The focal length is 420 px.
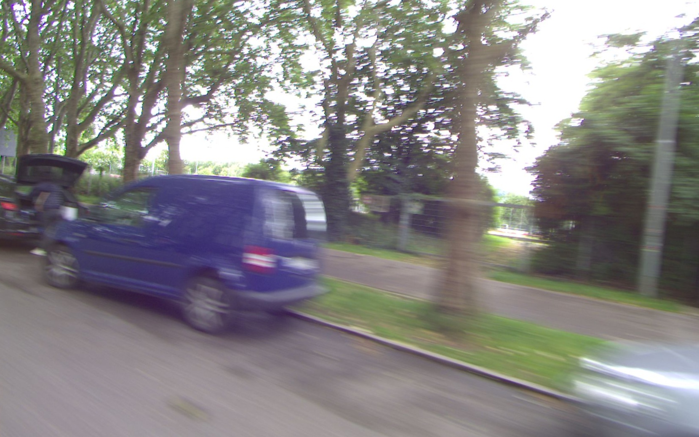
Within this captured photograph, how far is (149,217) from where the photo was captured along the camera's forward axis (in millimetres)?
5336

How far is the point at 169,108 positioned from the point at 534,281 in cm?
1062

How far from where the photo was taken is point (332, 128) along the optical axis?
16.0 meters

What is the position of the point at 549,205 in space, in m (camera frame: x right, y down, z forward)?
(6.70, -0.43, 13.85)

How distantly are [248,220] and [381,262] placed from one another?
8104mm

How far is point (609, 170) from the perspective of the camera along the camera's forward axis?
12.7 metres

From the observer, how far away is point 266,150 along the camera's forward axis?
29.4 meters

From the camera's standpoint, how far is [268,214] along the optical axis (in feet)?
15.9

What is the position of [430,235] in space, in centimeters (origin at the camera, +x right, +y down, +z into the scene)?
(495, 102, 2517)

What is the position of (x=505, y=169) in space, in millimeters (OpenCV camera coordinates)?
(7794, -2358, 20619)

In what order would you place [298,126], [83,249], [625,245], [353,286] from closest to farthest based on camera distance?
[83,249] → [353,286] → [625,245] → [298,126]

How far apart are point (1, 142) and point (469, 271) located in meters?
55.0

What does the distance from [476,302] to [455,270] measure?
56 centimetres

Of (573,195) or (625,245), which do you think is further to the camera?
(625,245)

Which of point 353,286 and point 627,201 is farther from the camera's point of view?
point 627,201

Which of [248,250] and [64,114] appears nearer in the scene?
[248,250]

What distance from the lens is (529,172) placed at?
13.8 meters

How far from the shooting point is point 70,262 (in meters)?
5.93

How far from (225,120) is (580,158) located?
2604 cm

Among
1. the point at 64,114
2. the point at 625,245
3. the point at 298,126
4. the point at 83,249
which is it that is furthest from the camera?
the point at 64,114

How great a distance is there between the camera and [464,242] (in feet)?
20.0

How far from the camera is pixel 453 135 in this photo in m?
6.23

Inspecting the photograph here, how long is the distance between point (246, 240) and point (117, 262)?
202 cm
